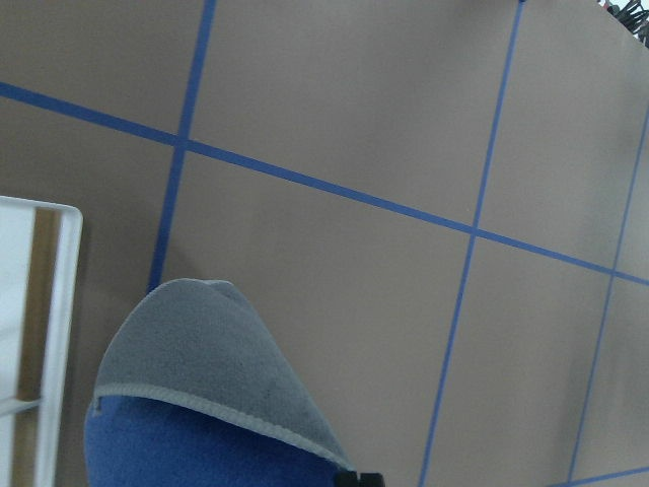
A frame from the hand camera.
Measured from the camera, the spot at pixel (386, 223) is 558 millimeters away.
Looking through the camera, the spot at pixel (327, 60) is about 487 millimeters away.
The photo places the spot at pixel (127, 151) at a depth of 396 millimeters.
A string stretched from the spot at pixel (127, 151) to the spot at pixel (460, 159) would measure 405 millimeters.
Comparing the spot at pixel (632, 472) and the spot at pixel (478, 254), the more distant object is the spot at pixel (632, 472).
